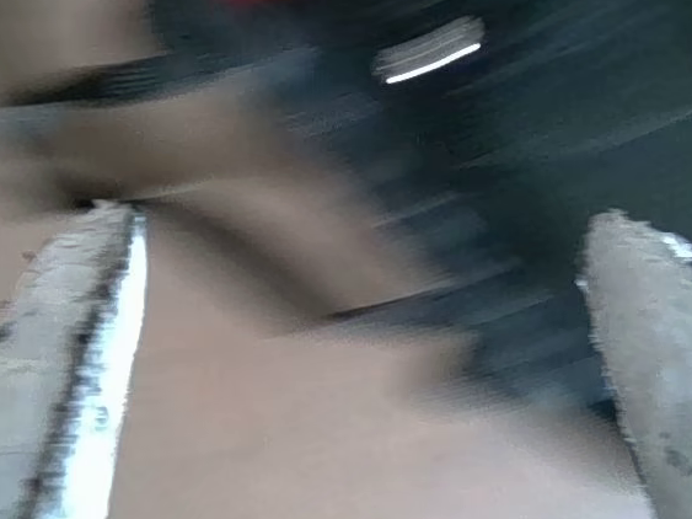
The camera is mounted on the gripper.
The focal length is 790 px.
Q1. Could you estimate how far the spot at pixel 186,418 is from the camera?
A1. 40.8 cm

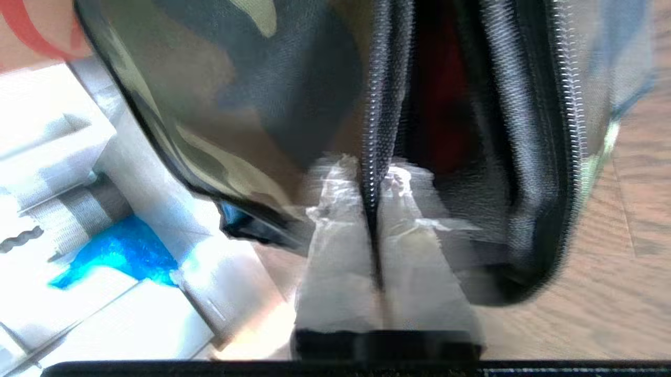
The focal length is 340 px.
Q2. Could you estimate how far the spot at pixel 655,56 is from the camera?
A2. 18.2 cm

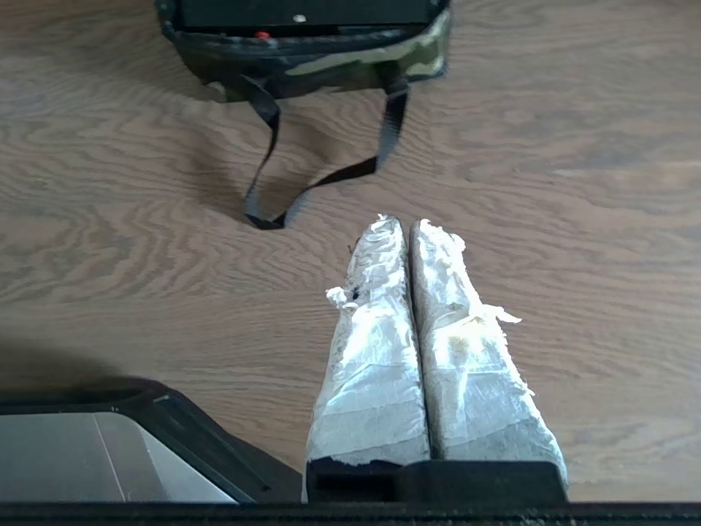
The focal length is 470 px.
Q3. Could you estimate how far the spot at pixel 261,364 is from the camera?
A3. 59.9 cm

